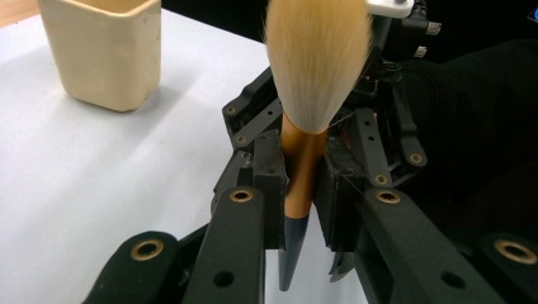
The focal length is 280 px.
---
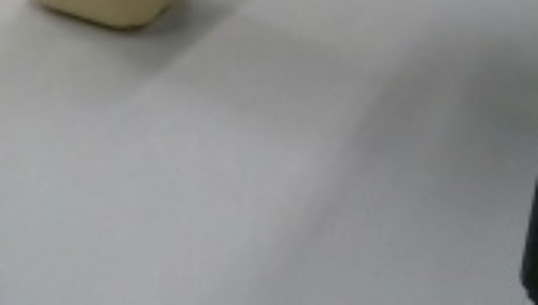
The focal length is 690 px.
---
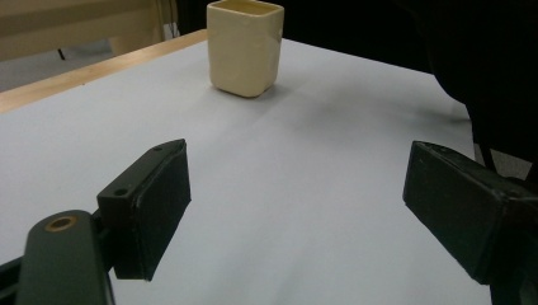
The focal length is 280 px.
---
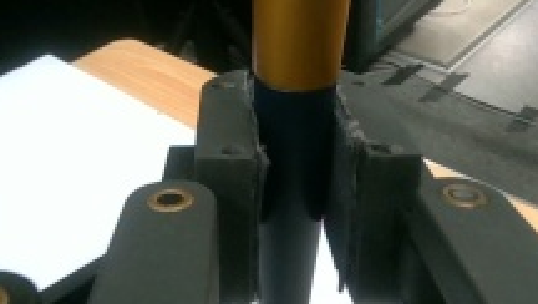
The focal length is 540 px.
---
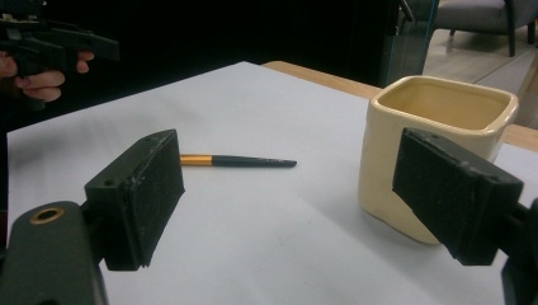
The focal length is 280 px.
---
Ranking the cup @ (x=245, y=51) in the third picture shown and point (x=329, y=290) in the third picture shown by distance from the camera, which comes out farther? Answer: the cup @ (x=245, y=51) in the third picture shown
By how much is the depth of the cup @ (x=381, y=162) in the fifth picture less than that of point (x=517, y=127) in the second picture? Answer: 0.155 m
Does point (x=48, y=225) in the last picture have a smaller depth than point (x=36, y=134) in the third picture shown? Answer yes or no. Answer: yes
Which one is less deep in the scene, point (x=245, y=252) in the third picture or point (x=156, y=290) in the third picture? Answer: point (x=156, y=290) in the third picture
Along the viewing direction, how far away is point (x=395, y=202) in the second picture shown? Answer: about 0.305 m
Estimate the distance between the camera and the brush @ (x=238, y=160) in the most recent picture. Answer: about 0.337 m
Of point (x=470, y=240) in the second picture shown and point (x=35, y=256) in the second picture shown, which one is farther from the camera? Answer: point (x=470, y=240) in the second picture shown
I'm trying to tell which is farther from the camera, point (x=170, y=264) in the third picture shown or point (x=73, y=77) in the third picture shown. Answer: point (x=73, y=77) in the third picture shown
